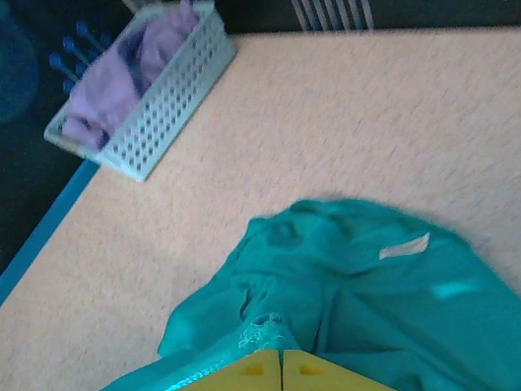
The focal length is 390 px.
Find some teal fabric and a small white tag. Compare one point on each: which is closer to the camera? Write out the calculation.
Teal fabric: pixel (425, 322), depth ≈ 30.3 cm
Small white tag: pixel (415, 247), depth ≈ 34.0 cm
Compare the depths: 30.3 < 34.0
Closer to the camera: teal fabric
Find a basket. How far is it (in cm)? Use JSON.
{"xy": [154, 124], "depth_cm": 56.0}
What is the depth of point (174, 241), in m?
0.497
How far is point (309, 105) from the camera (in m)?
0.505
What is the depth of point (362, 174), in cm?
41.8
